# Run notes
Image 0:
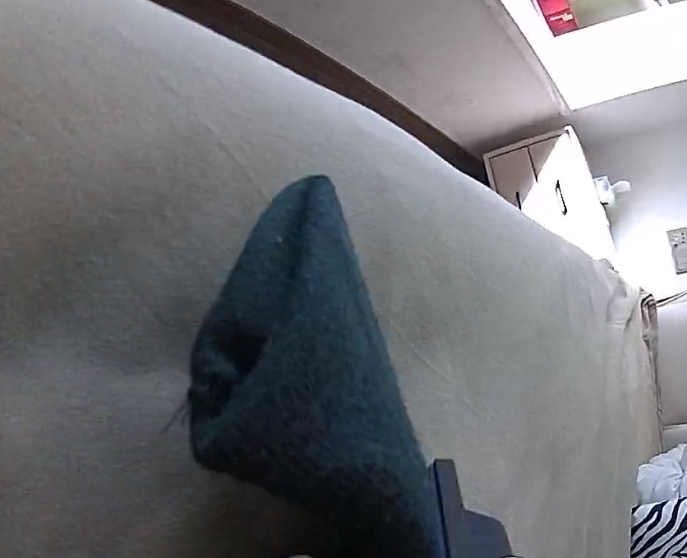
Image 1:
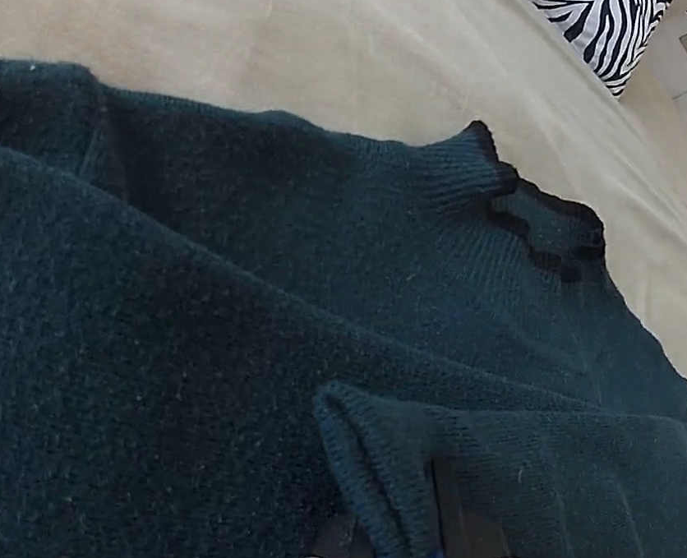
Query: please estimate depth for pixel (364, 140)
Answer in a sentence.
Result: I'd estimate 16.6 centimeters.
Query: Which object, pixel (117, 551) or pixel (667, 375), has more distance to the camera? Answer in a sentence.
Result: It's pixel (667, 375).
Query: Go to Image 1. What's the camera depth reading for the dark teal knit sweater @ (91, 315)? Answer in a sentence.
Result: It's 8.3 centimeters away.
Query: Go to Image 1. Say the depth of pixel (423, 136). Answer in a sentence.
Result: It's roughly 19.8 centimeters from the lens.
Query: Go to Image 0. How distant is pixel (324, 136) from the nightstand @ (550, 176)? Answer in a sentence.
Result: I get 155.9 centimeters.
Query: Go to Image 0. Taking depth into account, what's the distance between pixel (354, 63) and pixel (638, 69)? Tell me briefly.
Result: Roughly 118.6 centimeters.
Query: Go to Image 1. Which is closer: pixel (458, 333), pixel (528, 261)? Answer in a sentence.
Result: Pixel (458, 333) is nearer.
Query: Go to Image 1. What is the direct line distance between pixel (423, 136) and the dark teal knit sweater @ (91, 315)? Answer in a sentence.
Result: It comes to 15.2 centimeters.
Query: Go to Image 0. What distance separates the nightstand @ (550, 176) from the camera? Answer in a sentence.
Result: The camera is 157.0 centimeters from the nightstand @ (550, 176).
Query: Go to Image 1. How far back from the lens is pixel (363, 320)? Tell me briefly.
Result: Roughly 13.9 centimeters.
